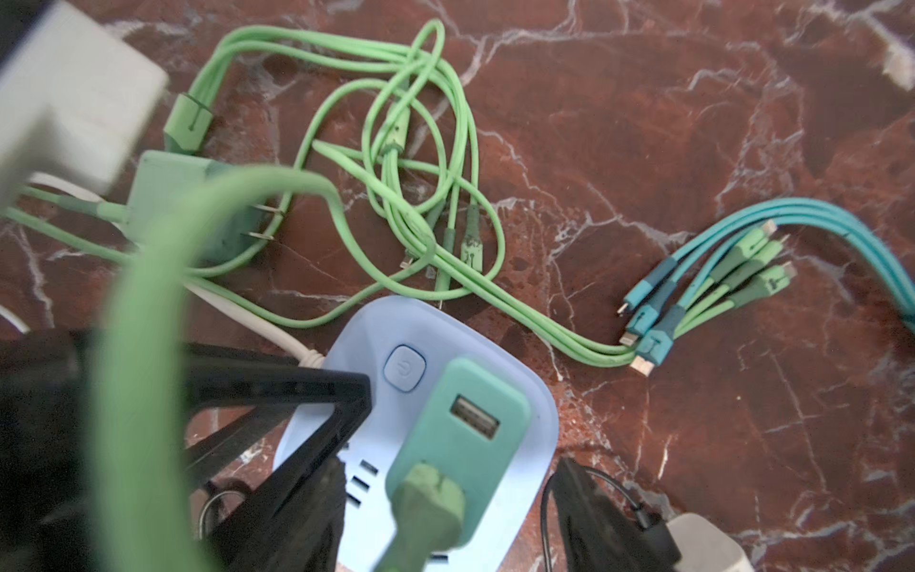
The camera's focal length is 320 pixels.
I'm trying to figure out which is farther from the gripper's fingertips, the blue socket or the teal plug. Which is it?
blue socket
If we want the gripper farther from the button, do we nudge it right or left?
right
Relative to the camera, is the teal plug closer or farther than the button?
closer
